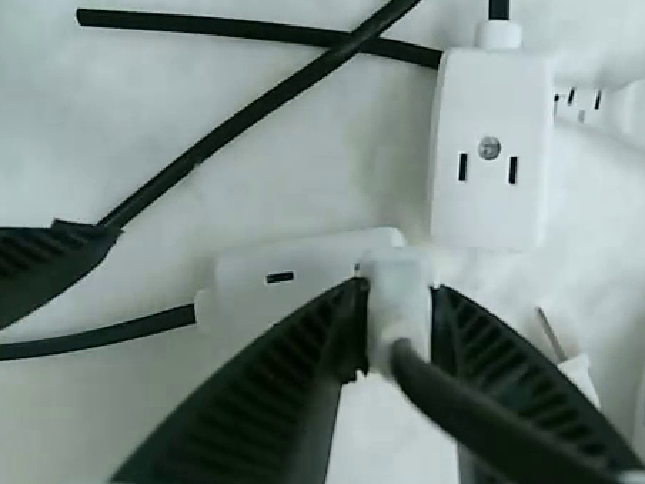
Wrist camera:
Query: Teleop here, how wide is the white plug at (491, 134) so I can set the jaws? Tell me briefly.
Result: It measures about 2.8 cm.
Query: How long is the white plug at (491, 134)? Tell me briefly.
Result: I'd put the white plug at (491, 134) at 5.5 cm.
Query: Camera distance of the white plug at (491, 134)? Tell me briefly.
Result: Approximately 15.5 cm.
